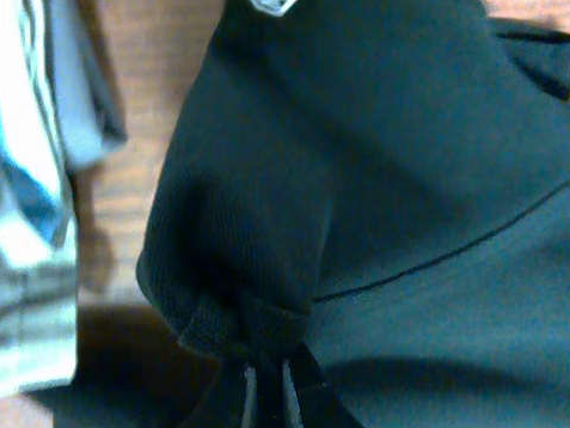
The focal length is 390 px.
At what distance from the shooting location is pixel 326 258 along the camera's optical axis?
6.49 inches

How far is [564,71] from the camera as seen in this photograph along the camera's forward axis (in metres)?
0.16

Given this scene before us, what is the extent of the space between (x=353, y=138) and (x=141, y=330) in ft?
0.42

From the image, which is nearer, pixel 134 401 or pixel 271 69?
pixel 271 69

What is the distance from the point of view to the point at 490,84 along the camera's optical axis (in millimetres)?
159

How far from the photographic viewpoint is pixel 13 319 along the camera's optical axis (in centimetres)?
13.1

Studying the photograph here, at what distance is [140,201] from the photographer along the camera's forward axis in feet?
0.54

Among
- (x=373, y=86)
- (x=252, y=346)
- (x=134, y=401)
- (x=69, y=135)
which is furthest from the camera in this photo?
(x=134, y=401)

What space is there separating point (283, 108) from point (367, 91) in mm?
34

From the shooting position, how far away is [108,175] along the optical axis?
162 millimetres

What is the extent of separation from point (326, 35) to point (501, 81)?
7.3 centimetres

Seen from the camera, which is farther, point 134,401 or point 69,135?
point 134,401

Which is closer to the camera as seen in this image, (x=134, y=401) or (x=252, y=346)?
(x=252, y=346)

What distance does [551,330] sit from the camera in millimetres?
184

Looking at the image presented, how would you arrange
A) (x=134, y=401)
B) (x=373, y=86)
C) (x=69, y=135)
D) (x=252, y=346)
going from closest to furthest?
(x=252, y=346) → (x=69, y=135) → (x=373, y=86) → (x=134, y=401)

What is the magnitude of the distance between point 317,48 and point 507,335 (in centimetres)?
15.5

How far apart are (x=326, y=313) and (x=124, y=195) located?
10.1 cm

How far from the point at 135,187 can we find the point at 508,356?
0.19m

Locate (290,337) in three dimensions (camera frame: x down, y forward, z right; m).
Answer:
(0.028, 0.088, 0.001)

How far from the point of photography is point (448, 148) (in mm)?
163

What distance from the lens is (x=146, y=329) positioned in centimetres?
17.8

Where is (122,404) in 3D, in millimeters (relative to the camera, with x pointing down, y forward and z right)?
(88, 175, -75)

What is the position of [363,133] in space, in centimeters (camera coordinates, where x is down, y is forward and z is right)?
(-3.3, 16.0, 3.2)
